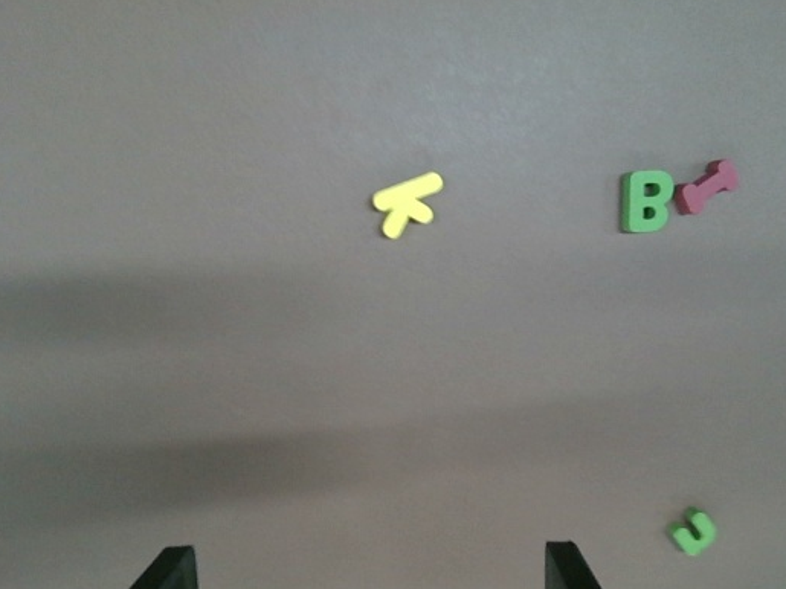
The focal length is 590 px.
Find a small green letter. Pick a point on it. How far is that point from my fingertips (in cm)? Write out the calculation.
Where the fingertips would meet: at (373, 551), depth ≈ 16.4 cm
Small green letter: at (695, 531), depth ≈ 36.3 cm
Ahead = object depth - fingertip depth = 36.3 - 16.4 = 19.9 cm
Right of the fingertips ≈ 18.6 cm
Down from the fingertips ≈ 6.1 cm
Distance = √(ahead² + right² + down²) = √(19.9² + 18.6² + 6.1²) = 27.9 cm
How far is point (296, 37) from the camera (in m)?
0.259
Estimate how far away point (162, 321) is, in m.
0.274
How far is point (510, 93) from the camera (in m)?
0.283
